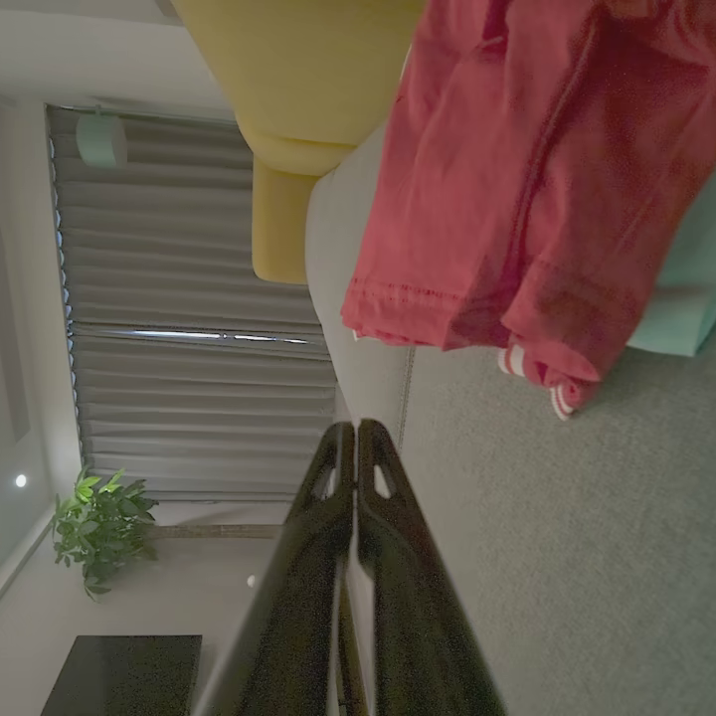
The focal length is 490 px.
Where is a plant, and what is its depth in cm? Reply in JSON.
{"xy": [104, 520], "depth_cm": 331.9}
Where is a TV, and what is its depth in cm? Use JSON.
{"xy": [126, 677], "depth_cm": 253.1}
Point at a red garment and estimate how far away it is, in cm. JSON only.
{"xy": [560, 117], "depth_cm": 11.9}
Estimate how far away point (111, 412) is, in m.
3.898
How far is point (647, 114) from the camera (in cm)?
11.2
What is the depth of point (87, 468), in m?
4.039
